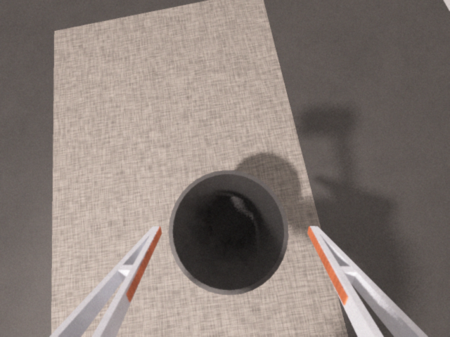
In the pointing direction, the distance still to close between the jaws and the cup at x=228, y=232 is 8.7 centimeters.
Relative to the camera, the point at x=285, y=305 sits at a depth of 21.4 centimeters.
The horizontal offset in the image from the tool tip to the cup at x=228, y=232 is 0.3 centimeters left.
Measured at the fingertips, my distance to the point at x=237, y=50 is 26.8 centimeters.
